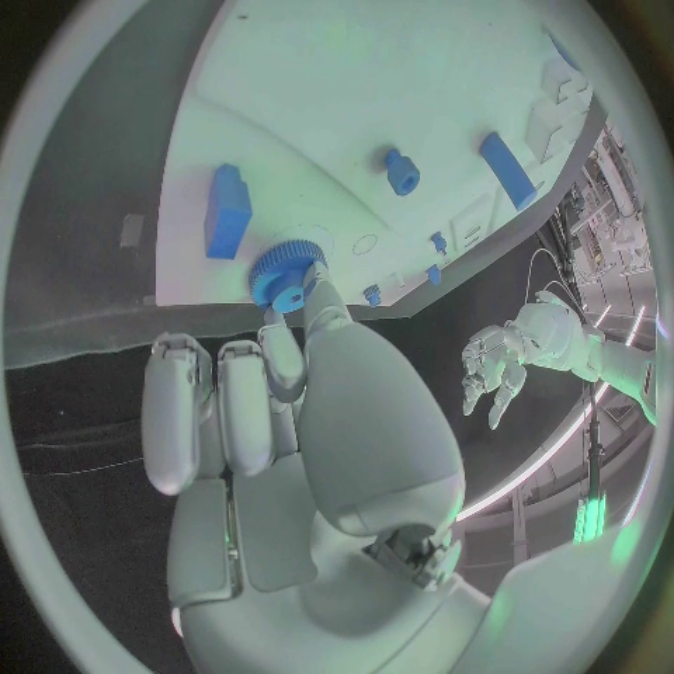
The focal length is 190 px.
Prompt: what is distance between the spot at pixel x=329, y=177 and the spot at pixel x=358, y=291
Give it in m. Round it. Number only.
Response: 0.17

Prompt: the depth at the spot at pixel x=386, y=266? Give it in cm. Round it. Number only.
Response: 21

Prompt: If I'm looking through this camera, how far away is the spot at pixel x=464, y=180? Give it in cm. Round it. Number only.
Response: 10

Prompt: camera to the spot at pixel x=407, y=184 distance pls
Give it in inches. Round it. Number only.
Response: 3

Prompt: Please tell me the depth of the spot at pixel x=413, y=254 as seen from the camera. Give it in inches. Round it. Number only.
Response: 8

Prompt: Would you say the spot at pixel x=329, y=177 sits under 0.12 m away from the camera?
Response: Yes

